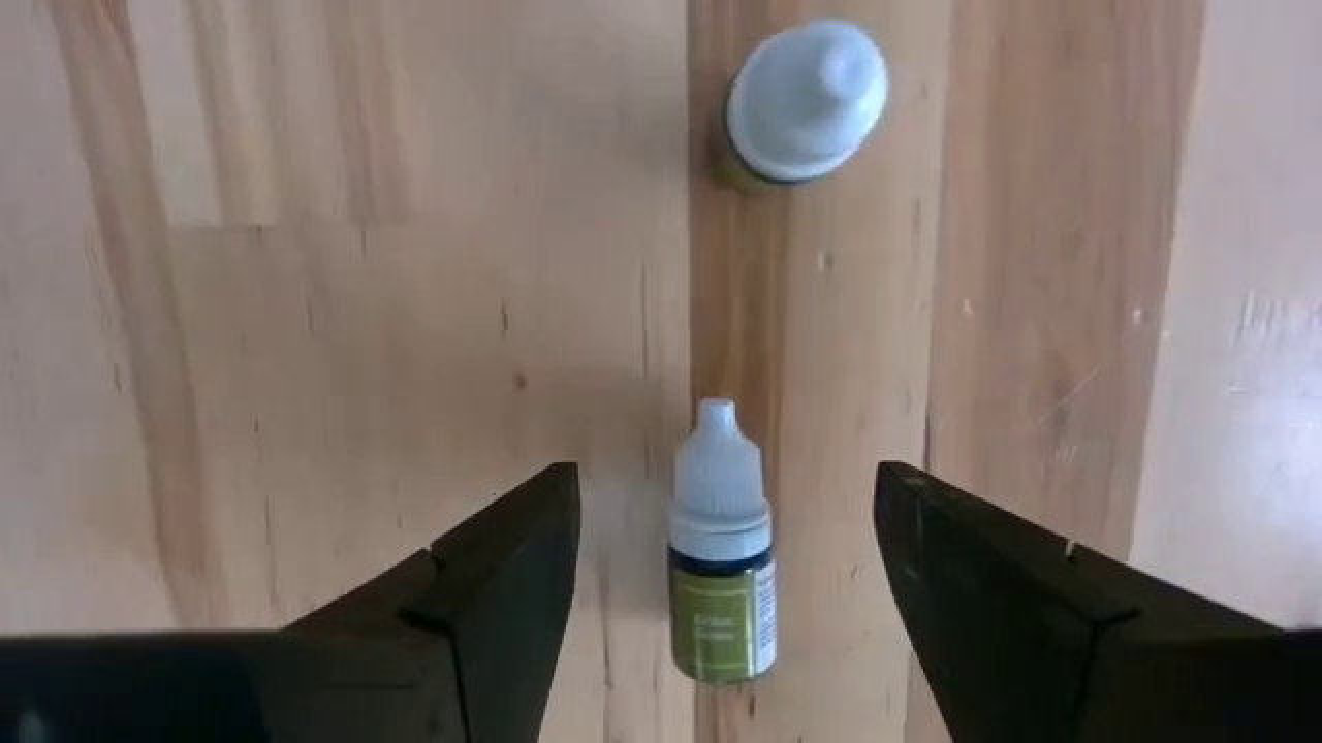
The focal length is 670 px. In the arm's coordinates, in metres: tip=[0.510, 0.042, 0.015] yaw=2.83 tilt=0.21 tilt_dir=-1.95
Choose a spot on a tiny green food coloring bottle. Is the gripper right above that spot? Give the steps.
Tiny green food coloring bottle: at (717, 599)
Going straight down, the gripper lands at: (736, 484)
Error right in the image ≈ -0.002 m
Error up in the image ≈ -0.020 m
Image right, in the arm's axes = (cos(yaw), sin(yaw)) = (cos(2.83), sin(2.83)) = (-0.952, 0.307)
Image up, in the arm's axes = (-sin(yaw), cos(yaw)) = (-0.307, -0.952)
Move = error right * image right + error up * image up = -0.002 * (-0.952, 0.307) + (-0.020) * (-0.307, -0.952) = (0.008, 0.018) m
Target = tip + move = (0.510, 0.042) + (0.008, 0.018) = (0.518, 0.060) m
Length of the move = sqrt(0.008^2 + 0.018^2) = 0.01970 m
Lined up (within 0.02 m)? 0.01970 < 0.02, so yes
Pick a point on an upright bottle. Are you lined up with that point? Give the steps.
Upright bottle: at (806, 100)
Going straight down, the gripper lands at: (736, 484)
Error right in the image ≈ 0.004 m
Error up in the image ≈ 0.054 m
Image right, in the arm's axes = (cos(yaw), sin(yaw)) = (cos(2.83), sin(2.83)) = (-0.952, 0.307)
Image up, in the arm's axes = (-sin(yaw), cos(yaw)) = (-0.307, -0.952)
Move = error right * image right + error up * image up = 0.004 * (-0.952, 0.307) + 0.054 * (-0.307, -0.952) = (-0.020, -0.050) m
Target = tip + move = (0.510, 0.042) + (-0.020, -0.050) = (0.490, -0.008) m
Length of the move = sqrt((-0.020)^2 + (-0.050)^2) = 0.054 m
Lined up (within 0.02 m)? 0.054 >= 0.02, so no
